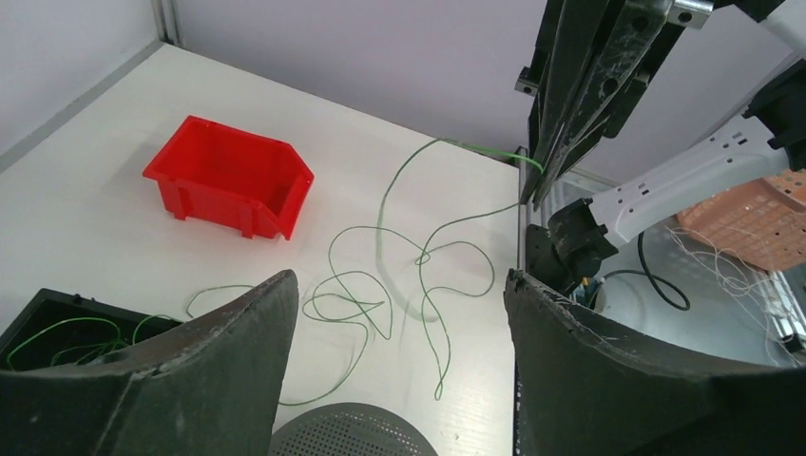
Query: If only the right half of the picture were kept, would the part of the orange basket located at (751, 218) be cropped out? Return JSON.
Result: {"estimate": "no"}
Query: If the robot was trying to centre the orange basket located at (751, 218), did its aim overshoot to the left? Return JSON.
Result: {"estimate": "yes"}
